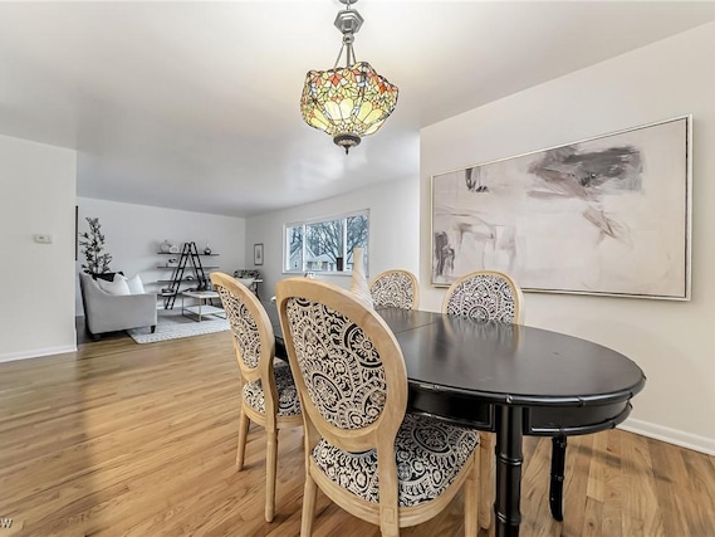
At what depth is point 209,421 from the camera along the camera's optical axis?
197cm

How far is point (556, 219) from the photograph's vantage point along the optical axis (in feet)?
7.13

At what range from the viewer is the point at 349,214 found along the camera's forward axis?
541 cm

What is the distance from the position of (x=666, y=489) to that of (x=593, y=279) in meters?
1.08

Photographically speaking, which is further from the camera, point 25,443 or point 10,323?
point 10,323

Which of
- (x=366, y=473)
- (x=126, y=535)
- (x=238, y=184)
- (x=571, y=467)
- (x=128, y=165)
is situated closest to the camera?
(x=366, y=473)

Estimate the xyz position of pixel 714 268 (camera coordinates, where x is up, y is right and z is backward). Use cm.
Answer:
(0, 184, -172)

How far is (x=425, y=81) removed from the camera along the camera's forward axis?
7.14 feet

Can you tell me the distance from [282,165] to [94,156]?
213 cm

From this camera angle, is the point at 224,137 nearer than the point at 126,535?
No

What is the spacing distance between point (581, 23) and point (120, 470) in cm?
320

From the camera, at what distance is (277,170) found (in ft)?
13.4

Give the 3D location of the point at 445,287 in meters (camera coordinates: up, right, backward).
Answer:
(-0.16, 0.76, -2.79)

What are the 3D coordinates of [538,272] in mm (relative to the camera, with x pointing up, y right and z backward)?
(-27, 1252, -2257)

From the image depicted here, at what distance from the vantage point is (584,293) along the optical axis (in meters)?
2.08

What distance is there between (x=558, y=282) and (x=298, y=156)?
2.83m

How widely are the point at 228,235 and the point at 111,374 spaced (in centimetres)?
542

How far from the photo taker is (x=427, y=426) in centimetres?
105

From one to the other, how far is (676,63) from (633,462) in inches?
84.2

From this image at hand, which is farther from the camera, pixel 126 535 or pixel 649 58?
pixel 649 58

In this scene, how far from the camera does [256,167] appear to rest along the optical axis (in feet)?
13.1

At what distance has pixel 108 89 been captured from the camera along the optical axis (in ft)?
7.18

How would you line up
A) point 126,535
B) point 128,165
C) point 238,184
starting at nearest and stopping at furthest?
point 126,535
point 128,165
point 238,184
